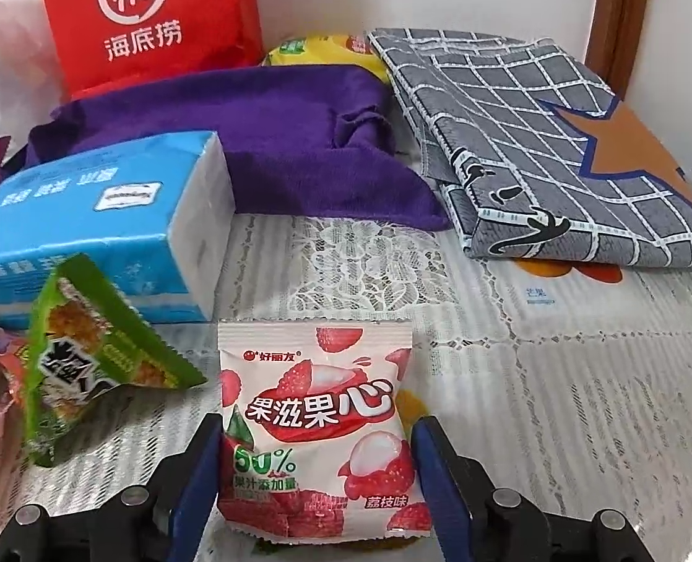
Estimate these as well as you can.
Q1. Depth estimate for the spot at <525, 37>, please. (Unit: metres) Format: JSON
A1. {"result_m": 0.404}

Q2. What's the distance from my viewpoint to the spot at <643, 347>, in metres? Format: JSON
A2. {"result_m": 0.154}

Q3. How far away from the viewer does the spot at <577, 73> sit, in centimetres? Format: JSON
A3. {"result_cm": 30.7}

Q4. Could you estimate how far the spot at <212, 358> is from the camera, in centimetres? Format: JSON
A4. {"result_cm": 14.6}

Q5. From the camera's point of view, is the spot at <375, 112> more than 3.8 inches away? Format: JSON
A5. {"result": true}

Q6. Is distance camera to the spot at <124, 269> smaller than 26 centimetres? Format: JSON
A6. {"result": true}

